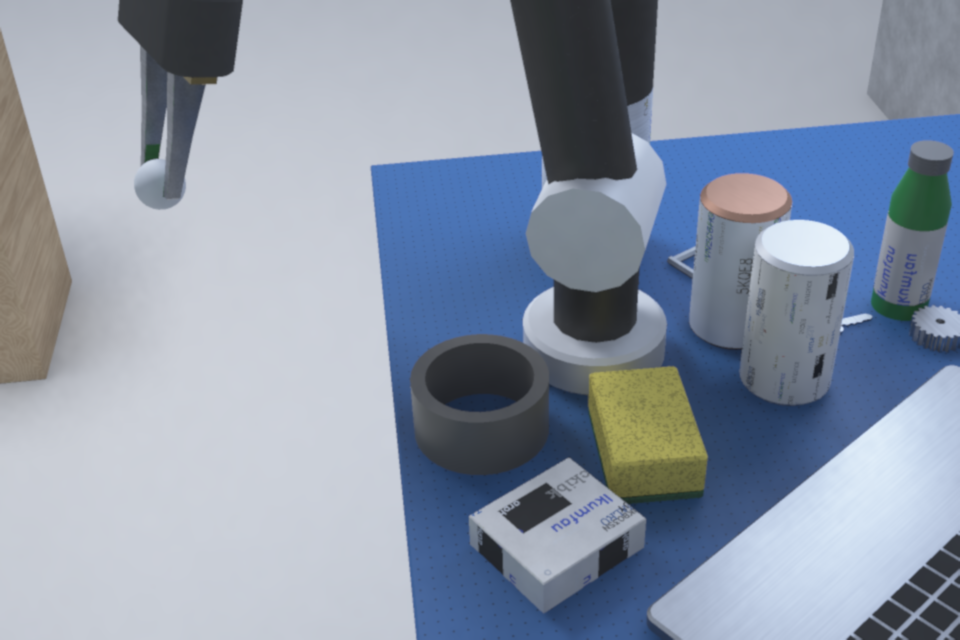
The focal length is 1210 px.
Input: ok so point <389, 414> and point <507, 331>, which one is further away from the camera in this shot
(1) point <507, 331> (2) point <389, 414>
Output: 2
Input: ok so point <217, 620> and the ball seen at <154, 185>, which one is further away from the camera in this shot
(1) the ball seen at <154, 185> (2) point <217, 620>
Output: 2
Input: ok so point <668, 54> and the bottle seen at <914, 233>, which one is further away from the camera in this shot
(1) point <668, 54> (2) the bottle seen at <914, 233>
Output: 1
